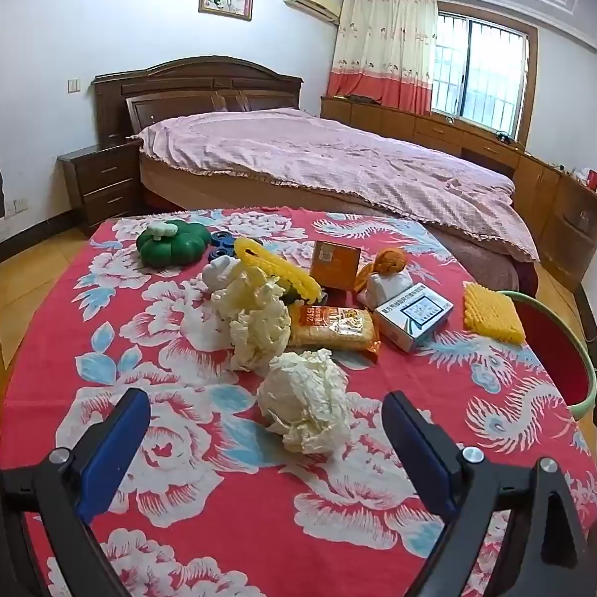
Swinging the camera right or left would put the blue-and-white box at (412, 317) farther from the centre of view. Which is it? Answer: left
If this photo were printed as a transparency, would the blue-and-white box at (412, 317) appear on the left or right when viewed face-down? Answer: left
